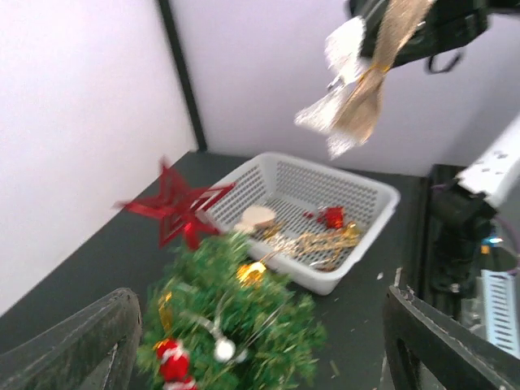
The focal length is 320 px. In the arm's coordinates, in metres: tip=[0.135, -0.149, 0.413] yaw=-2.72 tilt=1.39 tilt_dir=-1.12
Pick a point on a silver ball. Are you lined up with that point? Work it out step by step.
Silver ball: pixel (223, 349)
Spot straight below the gripper: below the image
Gap right in the image ~ -0.057 m
Gap up in the image ~ 0.078 m
Image right, in the arm's axes = (cos(yaw), sin(yaw)) = (cos(-2.72), sin(-2.72)) = (-0.912, -0.409)
Image up, in the arm's axes = (-sin(yaw), cos(yaw)) = (0.409, -0.912)
Move = gap right * image right + gap up * image up = -0.057 * (-0.912, -0.409) + 0.078 * (0.409, -0.912) = (0.084, -0.048) m
Target = tip + move = (0.135, -0.149) + (0.084, -0.048) = (0.219, -0.197) m
Distance to move = sqrt(0.084**2 + (-0.048)**2) = 0.097 m
Lined up (within 0.02 m)? 0.097 >= 0.02, so no
